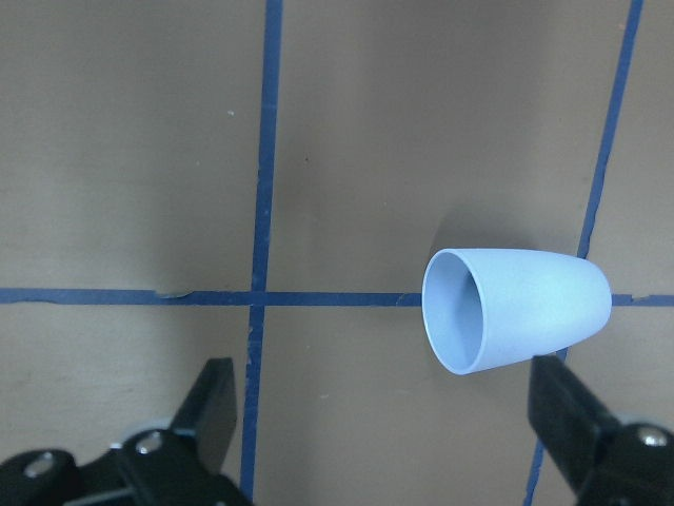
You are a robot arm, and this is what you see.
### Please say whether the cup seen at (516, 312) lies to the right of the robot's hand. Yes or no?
Yes.

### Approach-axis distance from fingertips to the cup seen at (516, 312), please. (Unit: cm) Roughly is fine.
13

